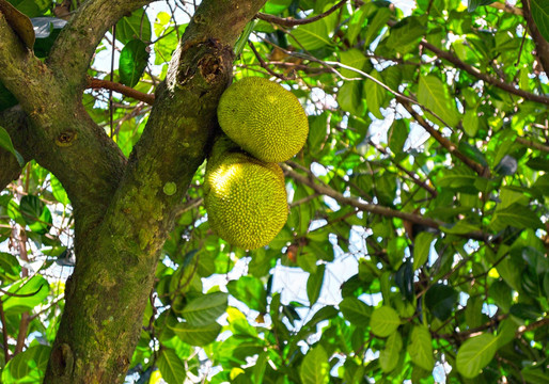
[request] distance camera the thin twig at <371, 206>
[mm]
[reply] 3381
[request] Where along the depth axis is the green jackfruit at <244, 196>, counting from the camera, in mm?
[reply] 2202
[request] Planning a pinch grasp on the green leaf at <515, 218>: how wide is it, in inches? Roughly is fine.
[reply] 3
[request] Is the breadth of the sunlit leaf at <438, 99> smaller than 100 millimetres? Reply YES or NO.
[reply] YES
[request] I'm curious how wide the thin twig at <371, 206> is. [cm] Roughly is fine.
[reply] 3
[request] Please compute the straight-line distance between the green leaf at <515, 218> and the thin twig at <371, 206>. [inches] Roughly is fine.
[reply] 21
